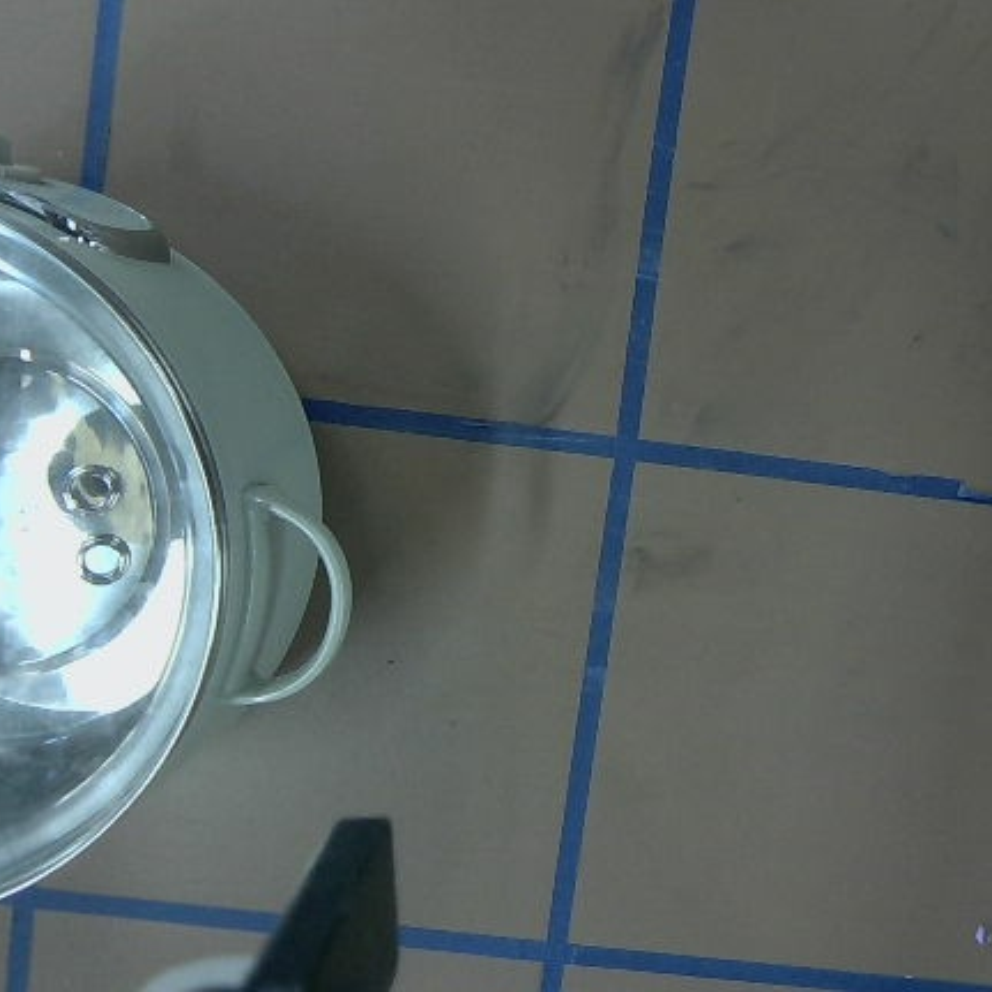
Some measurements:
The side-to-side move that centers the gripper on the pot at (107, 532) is 20.3 centimeters to the left.
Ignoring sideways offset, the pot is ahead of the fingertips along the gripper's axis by 22.7 centimeters.
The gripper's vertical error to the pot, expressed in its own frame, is 0.4 centimeters up.
